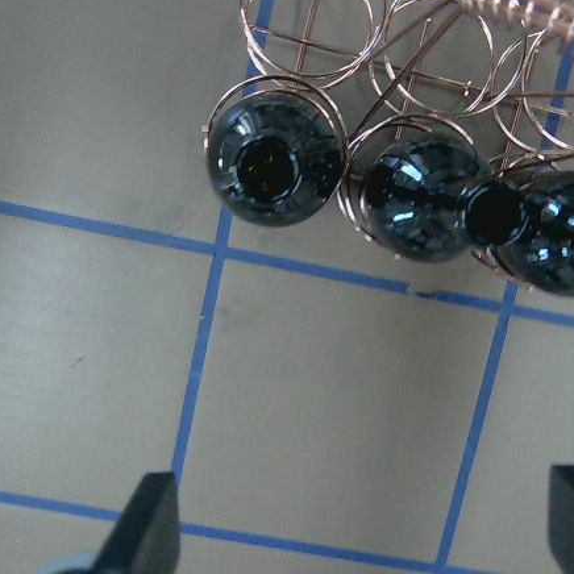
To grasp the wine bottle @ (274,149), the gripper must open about 7 centimeters.
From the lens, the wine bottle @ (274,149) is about 22 centimeters away.
